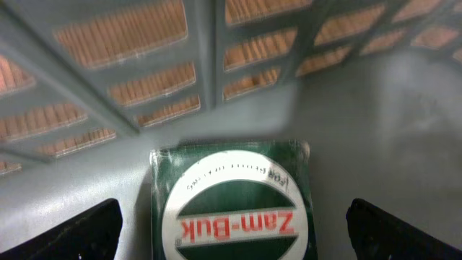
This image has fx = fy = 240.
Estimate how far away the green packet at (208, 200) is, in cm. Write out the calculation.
Actual size ≈ 6.2 cm
Opposite edges: (152, 201), (311, 199)
Apparent size = √((311 − 152)² + (201 − 199)²) = 159 px
Distance = focal length × actual size / apparent size = 240 × 6.2 / 159 = 9.4 cm
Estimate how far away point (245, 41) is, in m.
0.07
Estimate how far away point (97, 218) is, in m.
0.08
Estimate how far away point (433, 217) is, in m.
0.12
